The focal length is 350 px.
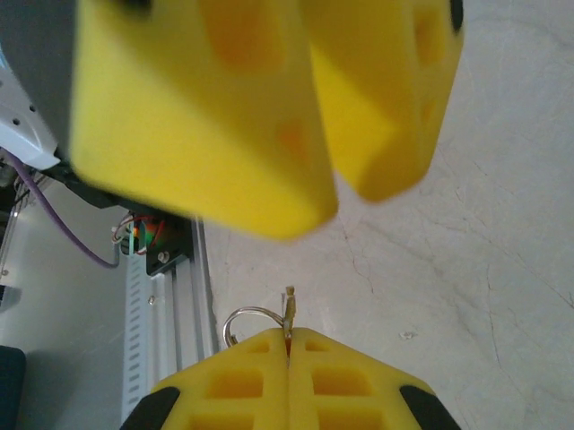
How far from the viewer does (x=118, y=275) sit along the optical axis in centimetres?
46.7

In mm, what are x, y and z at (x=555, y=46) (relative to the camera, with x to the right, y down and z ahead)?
(196, -123, 252)

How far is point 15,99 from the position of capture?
0.986ft

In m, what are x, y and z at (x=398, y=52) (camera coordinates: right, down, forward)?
(0.021, -0.029, 0.063)

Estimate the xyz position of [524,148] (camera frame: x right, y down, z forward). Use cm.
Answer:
(16.4, -4.6, 23.7)

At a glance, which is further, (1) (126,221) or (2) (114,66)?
(1) (126,221)

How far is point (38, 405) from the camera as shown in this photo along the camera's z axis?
0.46 m

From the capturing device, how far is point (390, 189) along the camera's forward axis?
73mm

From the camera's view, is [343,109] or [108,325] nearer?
[343,109]

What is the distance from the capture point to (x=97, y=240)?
0.54m

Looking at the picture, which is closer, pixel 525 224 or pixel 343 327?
pixel 525 224

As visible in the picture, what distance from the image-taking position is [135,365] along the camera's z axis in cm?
37.8

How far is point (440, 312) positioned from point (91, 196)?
1.148ft

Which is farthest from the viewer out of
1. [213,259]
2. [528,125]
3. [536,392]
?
[213,259]

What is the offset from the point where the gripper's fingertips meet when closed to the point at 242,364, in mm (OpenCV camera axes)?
(-10, -5, -21)

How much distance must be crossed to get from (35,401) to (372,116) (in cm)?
58.9

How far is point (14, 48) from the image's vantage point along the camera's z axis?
5.2 centimetres

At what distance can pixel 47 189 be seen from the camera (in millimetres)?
764

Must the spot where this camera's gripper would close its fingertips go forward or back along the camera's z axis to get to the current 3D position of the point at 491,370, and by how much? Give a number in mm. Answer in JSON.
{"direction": "forward", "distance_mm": 108}

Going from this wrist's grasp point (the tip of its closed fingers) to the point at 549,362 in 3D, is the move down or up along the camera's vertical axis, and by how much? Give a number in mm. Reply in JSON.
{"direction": "down", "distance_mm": 44}

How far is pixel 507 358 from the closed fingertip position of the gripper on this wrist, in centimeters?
17.1

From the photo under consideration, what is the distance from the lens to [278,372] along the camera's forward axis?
6.9cm

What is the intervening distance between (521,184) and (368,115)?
8.33 inches

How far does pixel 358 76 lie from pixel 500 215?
0.21 metres

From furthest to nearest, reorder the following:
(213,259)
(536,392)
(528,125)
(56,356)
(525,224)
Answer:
(56,356) → (213,259) → (528,125) → (525,224) → (536,392)

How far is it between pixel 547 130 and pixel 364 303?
17.1 centimetres

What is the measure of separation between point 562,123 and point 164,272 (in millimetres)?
390
